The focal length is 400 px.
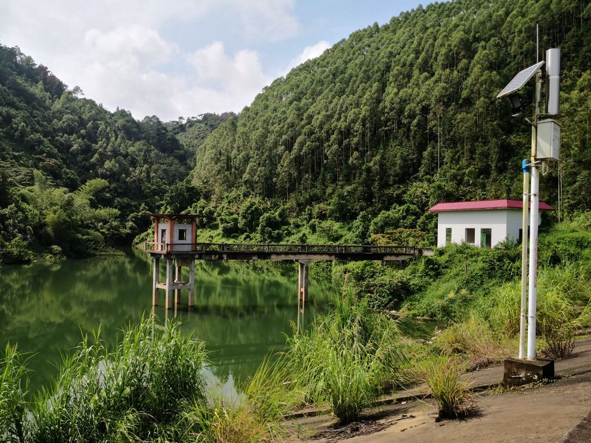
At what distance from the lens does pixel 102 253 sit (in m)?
47.6

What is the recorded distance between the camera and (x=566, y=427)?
3215 mm

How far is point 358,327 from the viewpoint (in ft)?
21.0

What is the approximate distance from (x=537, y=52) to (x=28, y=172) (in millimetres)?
59889

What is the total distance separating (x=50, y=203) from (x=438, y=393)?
49.3 m

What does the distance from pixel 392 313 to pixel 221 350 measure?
7681mm

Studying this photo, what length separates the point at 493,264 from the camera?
1784cm

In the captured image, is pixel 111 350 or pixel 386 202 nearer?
pixel 111 350

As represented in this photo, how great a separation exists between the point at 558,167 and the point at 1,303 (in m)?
31.7

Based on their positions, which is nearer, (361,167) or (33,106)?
(361,167)

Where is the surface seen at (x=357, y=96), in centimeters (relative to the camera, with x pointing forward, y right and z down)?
(4844, 760, -1531)

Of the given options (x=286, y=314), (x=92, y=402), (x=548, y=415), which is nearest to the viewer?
(x=548, y=415)

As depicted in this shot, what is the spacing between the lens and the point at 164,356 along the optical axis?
5367 millimetres

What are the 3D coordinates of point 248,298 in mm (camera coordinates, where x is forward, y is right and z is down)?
(22812, -2689, 4402)

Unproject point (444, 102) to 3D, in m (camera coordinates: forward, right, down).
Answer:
(40.97, 15.35, -12.27)

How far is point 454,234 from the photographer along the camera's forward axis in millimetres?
22703

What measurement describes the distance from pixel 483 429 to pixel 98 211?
196 feet

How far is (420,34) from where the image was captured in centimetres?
4909

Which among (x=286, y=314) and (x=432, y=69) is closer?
(x=286, y=314)

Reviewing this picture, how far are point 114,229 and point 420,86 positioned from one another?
43910mm

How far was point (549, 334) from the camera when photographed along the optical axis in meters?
6.69

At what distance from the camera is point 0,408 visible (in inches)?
178

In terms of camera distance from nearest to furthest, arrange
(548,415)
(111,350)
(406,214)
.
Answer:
(548,415) → (111,350) → (406,214)
